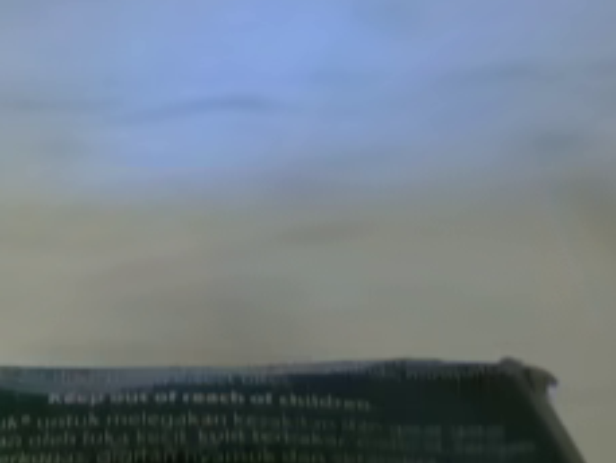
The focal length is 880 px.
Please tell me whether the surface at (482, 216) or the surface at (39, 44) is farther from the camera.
the surface at (482, 216)

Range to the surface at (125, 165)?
184 mm

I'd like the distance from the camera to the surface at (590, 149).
190 mm

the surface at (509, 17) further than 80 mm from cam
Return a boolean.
true

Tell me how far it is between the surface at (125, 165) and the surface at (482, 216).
78 mm

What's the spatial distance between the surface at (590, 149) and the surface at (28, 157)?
117 mm

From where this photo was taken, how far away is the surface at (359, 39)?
176 mm

